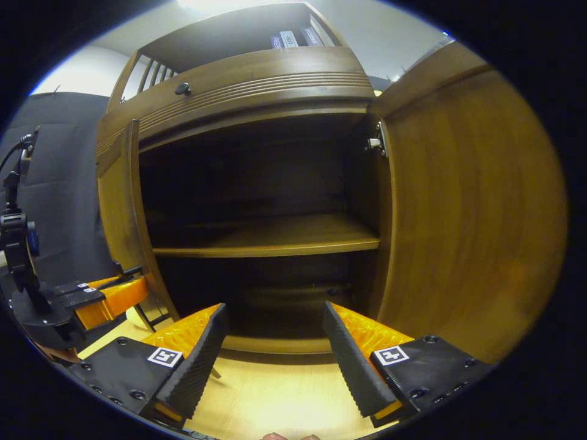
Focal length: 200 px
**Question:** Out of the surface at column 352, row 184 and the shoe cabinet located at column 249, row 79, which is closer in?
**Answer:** That would be the shoe cabinet located at column 249, row 79.

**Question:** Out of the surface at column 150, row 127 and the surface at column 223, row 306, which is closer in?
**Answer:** That would be the surface at column 223, row 306.

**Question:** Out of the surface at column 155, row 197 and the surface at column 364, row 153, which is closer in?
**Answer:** That would be the surface at column 364, row 153.

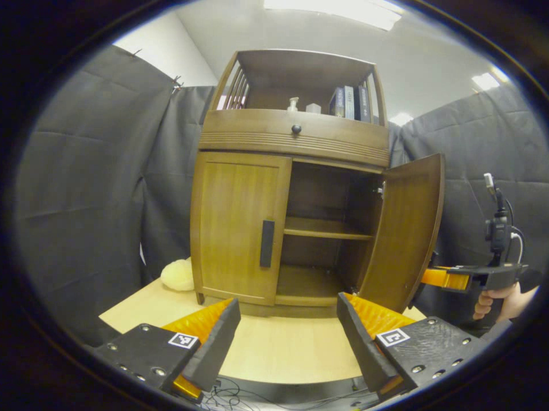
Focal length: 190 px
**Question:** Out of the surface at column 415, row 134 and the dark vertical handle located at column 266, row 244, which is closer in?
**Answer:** That would be the dark vertical handle located at column 266, row 244.

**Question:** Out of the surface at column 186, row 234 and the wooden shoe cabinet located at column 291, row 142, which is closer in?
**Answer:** That would be the wooden shoe cabinet located at column 291, row 142.

